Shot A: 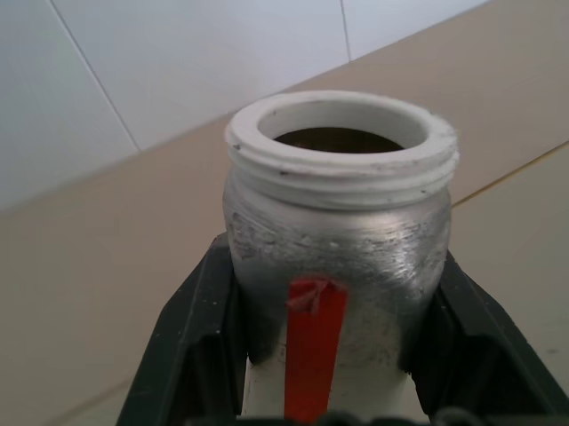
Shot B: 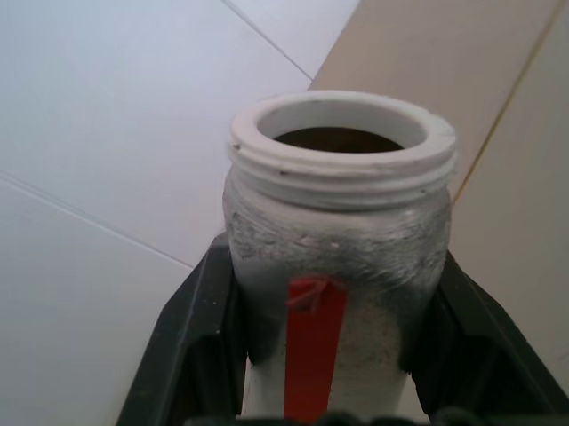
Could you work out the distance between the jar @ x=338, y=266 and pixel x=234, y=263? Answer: Best guess: 2.1 centimetres.
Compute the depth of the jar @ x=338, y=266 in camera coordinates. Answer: 5.5 centimetres, roughly.
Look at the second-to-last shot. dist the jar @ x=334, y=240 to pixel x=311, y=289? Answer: Somewhere around 0.9 centimetres.
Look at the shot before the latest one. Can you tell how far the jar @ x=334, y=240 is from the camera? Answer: About 5.4 centimetres.
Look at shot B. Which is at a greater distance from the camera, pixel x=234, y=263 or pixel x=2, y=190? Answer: That would be pixel x=2, y=190.
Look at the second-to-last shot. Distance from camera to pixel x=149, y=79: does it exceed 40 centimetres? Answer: Yes.
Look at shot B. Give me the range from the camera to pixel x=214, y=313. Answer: Depth: 6.0 centimetres.
